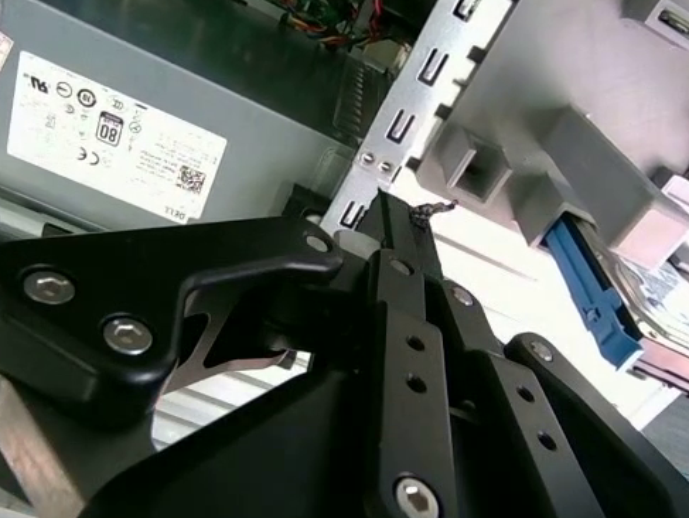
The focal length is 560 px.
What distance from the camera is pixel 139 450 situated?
2.83 inches

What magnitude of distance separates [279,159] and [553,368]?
0.447ft

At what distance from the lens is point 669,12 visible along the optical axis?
29.4 cm

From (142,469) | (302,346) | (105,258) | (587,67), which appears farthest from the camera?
(587,67)

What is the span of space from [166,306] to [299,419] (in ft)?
0.083

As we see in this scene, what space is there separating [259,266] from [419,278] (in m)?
0.038

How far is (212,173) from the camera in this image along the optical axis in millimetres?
217

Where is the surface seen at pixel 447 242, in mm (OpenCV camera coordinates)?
(75, -12, 408)

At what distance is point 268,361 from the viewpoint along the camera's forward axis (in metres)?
0.108

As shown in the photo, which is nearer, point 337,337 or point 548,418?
point 548,418

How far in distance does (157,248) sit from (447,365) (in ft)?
0.189

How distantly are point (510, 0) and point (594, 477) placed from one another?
0.981 feet

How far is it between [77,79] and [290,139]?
0.259 ft

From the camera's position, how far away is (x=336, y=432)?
78mm

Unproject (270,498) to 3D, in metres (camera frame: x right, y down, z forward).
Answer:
(-0.008, 0.028, 0.064)

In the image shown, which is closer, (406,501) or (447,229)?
(406,501)

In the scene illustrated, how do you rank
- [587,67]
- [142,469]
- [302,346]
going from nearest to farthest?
[142,469]
[302,346]
[587,67]

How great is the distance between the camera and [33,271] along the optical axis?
0.077 m

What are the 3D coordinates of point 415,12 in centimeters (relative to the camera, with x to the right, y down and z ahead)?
(2.3, -8.2, 18.5)

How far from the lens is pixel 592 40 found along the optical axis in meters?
0.327

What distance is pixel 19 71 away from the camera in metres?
0.201

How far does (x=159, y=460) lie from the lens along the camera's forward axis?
0.064m

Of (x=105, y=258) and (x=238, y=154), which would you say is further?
(x=238, y=154)
